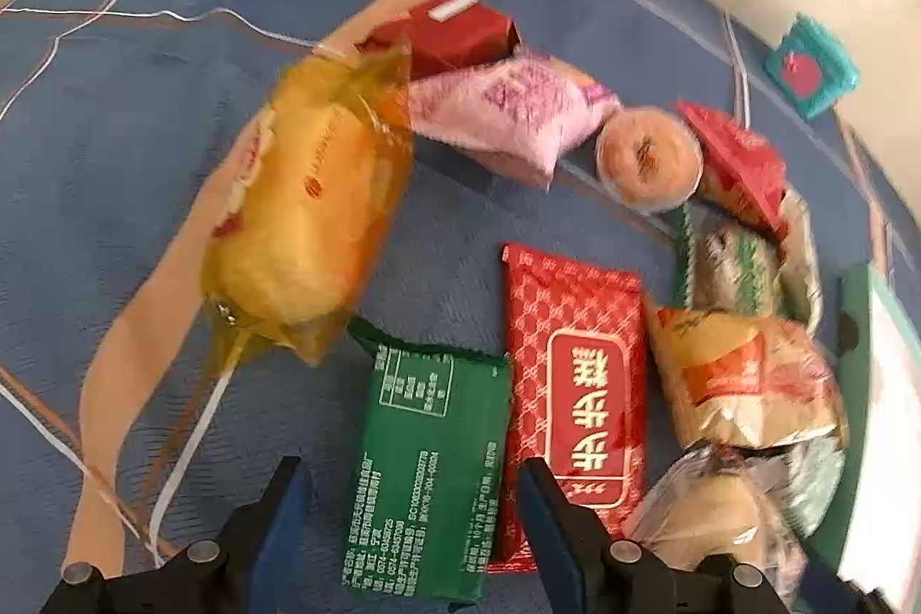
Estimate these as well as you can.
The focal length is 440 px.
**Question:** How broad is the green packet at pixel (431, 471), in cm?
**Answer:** 4.9 cm.

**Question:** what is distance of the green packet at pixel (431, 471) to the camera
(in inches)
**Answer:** 5.6 in.

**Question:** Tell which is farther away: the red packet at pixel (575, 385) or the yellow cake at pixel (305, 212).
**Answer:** The red packet.

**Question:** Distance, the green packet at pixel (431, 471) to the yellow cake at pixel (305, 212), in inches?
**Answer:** 3.6 in.

